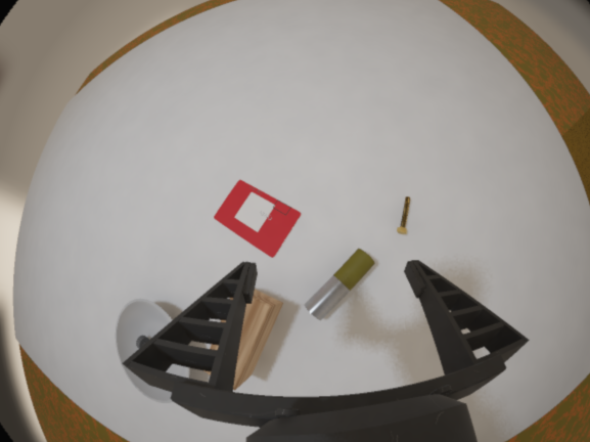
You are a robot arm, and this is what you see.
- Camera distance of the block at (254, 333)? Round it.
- I'd estimate 0.16 m.
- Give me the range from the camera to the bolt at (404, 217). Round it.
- Close to 0.20 m.
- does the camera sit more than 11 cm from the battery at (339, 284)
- yes
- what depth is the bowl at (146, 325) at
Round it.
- The bowl at (146, 325) sits about 0.21 m away.
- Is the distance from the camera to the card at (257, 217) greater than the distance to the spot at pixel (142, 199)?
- no
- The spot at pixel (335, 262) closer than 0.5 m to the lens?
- yes
